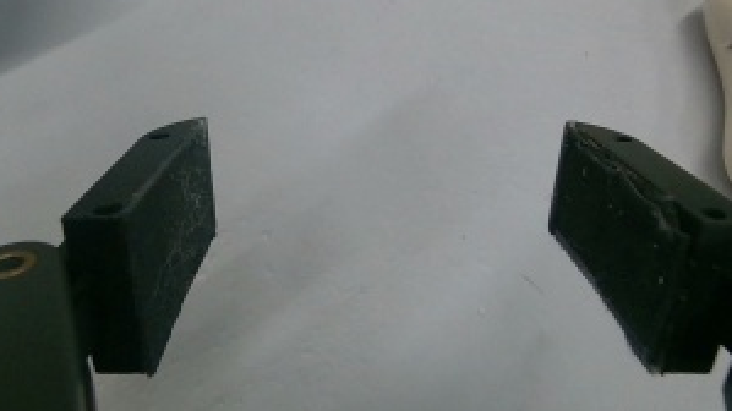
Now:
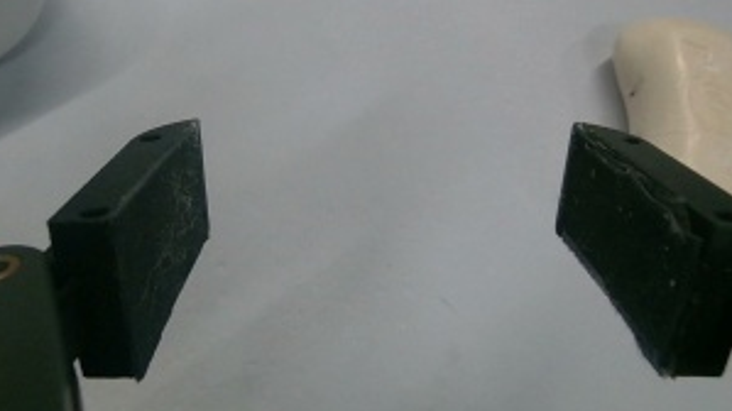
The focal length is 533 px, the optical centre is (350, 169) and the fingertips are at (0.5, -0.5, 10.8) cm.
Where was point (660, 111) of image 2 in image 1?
out of view
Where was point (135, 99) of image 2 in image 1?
[153, 41]
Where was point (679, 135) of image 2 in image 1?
out of view
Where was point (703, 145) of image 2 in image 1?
out of view
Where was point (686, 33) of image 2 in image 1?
out of view
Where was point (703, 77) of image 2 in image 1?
out of view
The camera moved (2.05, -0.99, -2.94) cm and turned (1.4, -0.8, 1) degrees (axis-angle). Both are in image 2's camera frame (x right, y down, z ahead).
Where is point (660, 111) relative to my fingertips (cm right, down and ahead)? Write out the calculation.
Match in image 1: out of view, so can't triangulate
Depth by eye ≈ 19.3 cm
Right of the camera = (x − centre x) × depth ÷ focal length = (660 − 350) × 19.3 ÷ 533 = 11.2 cm
Down from the camera = (y − centre y) × depth ÷ focal length = (111 − 169) × 19.3 ÷ 533 = -2.1 cm
From the fingertips = (right, down, depth) − fingertips = (11.2, -2.1, 19.3) − (0.5, -0.5, 10.8) = (10.7, -1.6, 8.5) cm
Between the fingers? no
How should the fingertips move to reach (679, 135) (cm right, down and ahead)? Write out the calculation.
Match in image 1: out of view, so can't triangulate
Depth by eye ≈ 18.6 cm
Right of the camera = (x − centre x) × depth ÷ focal length = (679 − 350) × 18.6 ÷ 533 = 11.5 cm
Down from the camera = (y − centre y) × depth ÷ focal length = (135 − 169) × 18.6 ÷ 533 = -1.2 cm
From the fingertips = (right, down, depth) − fingertips = (11.5, -1.2, 18.6) − (0.5, -0.5, 10.8) = (11.0, -0.7, 7.8) cm
Between the fingers? no
